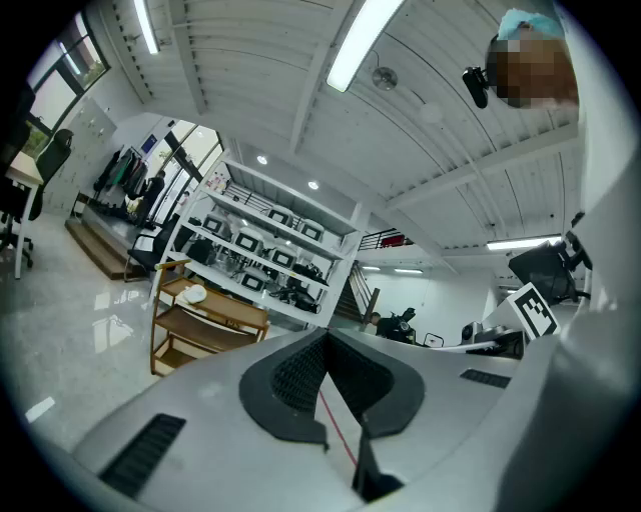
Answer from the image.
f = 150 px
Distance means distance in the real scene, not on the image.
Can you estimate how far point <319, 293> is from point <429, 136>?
about 2.53 metres

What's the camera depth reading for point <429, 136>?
about 1.23 metres

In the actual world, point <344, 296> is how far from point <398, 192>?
about 3.73 metres

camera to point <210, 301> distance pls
about 0.78 metres

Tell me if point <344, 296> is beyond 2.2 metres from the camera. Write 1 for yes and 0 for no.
1

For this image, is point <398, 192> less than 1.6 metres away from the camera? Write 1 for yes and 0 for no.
0

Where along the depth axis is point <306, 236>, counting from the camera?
about 1.78 metres

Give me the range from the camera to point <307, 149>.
about 2.20 metres

